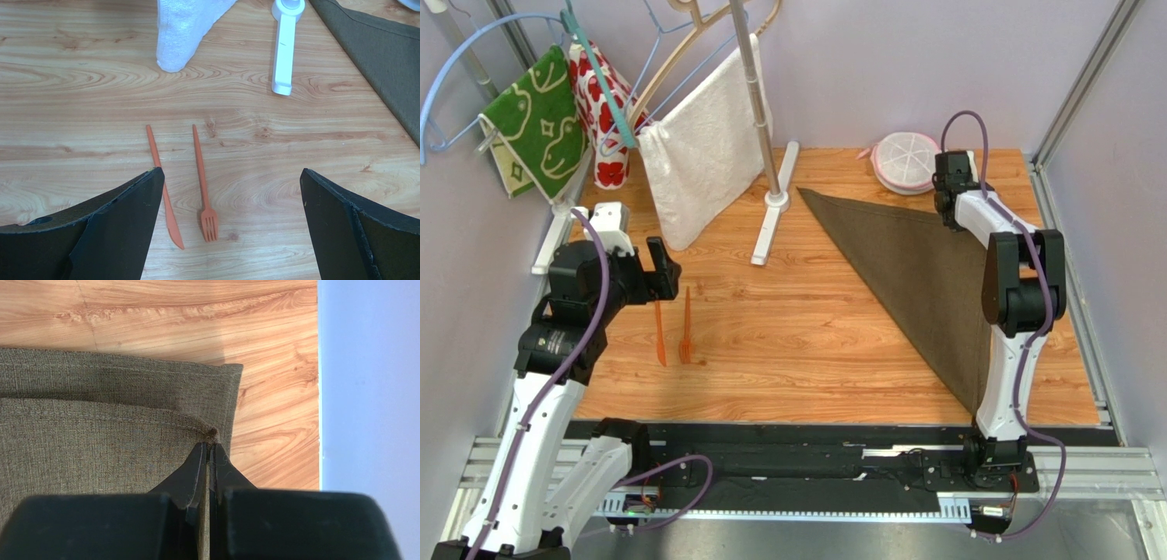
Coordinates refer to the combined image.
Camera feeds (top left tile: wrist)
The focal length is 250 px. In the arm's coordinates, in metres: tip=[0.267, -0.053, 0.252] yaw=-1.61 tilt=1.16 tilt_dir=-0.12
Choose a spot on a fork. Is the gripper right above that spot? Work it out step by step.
Fork: at (203, 180)
Where the gripper would land: (203, 198)
Gap right in the image ≈ -0.002 m
Gap up in the image ≈ 0.026 m
Image right, in the arm's axes = (cos(yaw), sin(yaw)) = (cos(-1.61), sin(-1.61)) = (-0.039, -0.999)
Image up, in the arm's axes = (-sin(yaw), cos(yaw)) = (0.999, -0.039)
Move = gap right × image right + gap up × image up = -0.002 × (-0.039, -0.999) + 0.026 × (0.999, -0.039) = (0.026, 0.001) m
New position = tip + move = (0.267, -0.053) + (0.026, 0.001) = (0.293, -0.052) m
Distance to move = √(0.026² + 0.001²) = 0.026 m
Lined up (within 0.02 m)? 0.026 ≥ 0.02, so no
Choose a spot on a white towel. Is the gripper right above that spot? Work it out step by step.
White towel: at (185, 29)
Where the gripper would land: (203, 198)
Gap right in the image ≈ -0.038 m
Gap up in the image ≈ 0.190 m
Image right, in the arm's axes = (cos(yaw), sin(yaw)) = (cos(-1.61), sin(-1.61)) = (-0.039, -0.999)
Image up, in the arm's axes = (-sin(yaw), cos(yaw)) = (0.999, -0.039)
Move = gap right × image right + gap up × image up = -0.038 × (-0.039, -0.999) + 0.190 × (0.999, -0.039) = (0.191, 0.031) m
New position = tip + move = (0.267, -0.053) + (0.191, 0.031) = (0.458, -0.022) m
Distance to move = √(0.191² + 0.031²) = 0.193 m
Lined up (within 0.02 m)? 0.193 ≥ 0.02, so no
